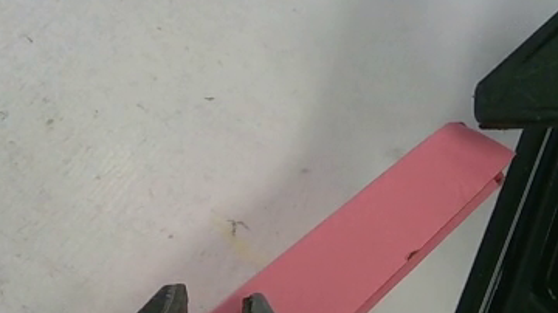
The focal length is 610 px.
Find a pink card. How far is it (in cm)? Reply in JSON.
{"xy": [334, 275], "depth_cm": 16.3}
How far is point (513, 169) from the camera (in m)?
0.324
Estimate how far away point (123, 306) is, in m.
0.223
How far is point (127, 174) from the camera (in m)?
0.243
